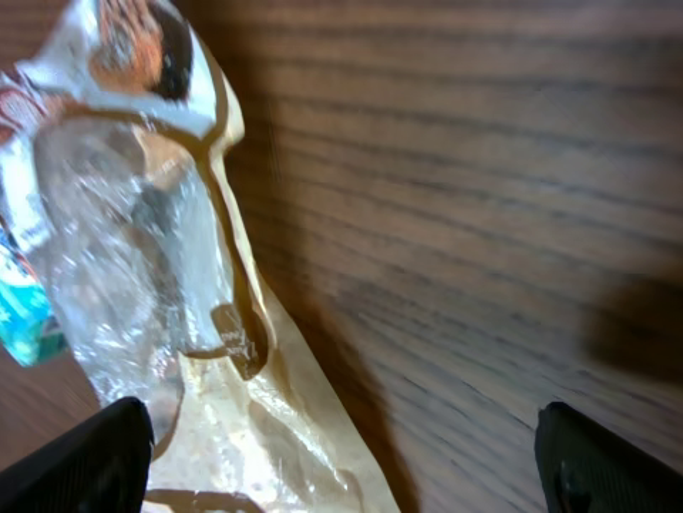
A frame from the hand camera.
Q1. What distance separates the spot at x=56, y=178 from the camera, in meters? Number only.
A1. 0.148

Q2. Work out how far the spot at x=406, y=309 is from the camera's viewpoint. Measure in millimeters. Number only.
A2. 129

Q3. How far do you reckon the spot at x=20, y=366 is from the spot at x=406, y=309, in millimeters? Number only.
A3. 301

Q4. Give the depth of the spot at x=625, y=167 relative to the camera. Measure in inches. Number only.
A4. 3.6

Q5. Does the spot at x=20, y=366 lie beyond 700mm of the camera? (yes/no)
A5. no

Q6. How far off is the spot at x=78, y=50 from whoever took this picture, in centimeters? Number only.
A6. 13.7

